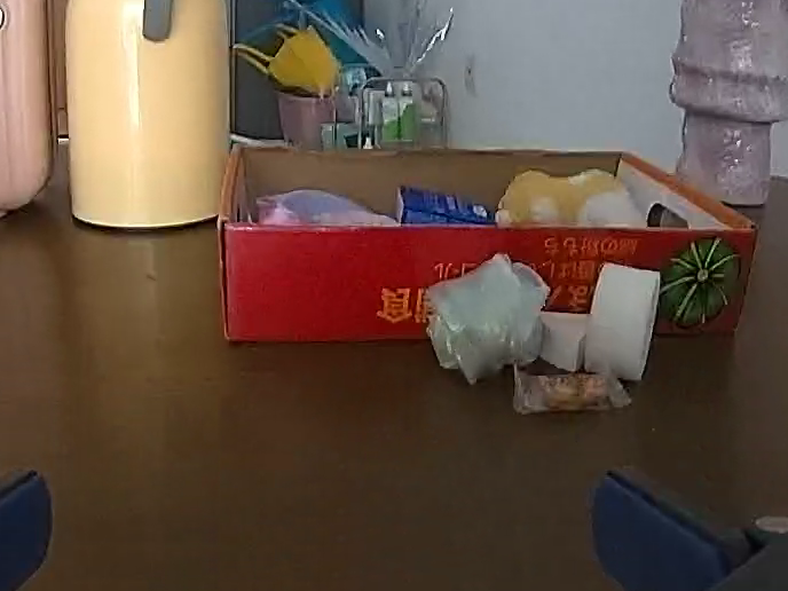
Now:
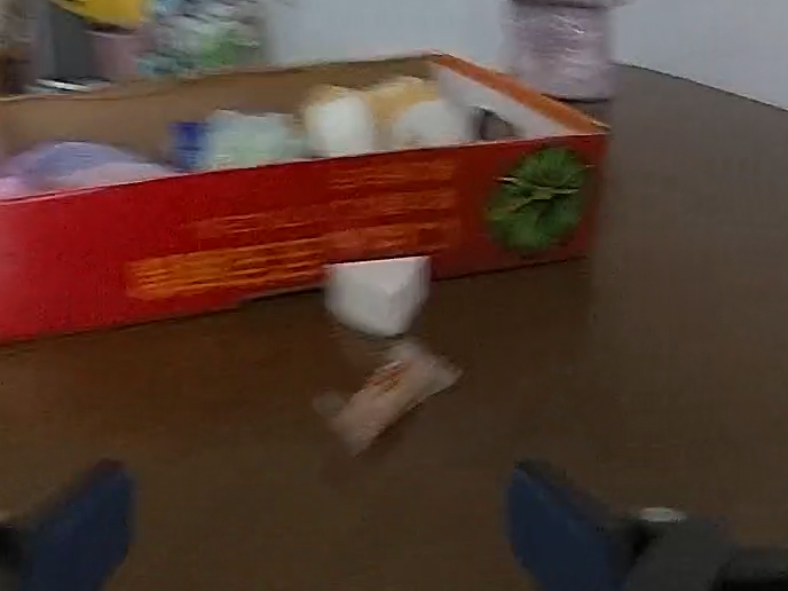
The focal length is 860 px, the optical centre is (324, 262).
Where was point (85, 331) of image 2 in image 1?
[325, 341]
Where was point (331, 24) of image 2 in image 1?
[512, 113]
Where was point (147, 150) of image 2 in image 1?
[378, 205]
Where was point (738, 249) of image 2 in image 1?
out of view
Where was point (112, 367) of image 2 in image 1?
[350, 369]
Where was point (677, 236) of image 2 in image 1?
out of view
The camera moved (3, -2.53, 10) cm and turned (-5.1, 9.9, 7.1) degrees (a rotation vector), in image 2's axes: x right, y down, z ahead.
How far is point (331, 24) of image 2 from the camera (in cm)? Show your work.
Same point in image 1: (512, 113)
Lens distortion: small
With the camera's turn undone = (512, 113) rotated by (5.1, -9.9, -7.1) degrees = (339, 24)
Parallax in x = 339 - 331 = 8 px, too small to triangulate
Depth: about 185.2 cm
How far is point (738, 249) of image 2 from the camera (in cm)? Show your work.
Same point in image 1: out of view, so can't triangulate
Depth: about 45.2 cm
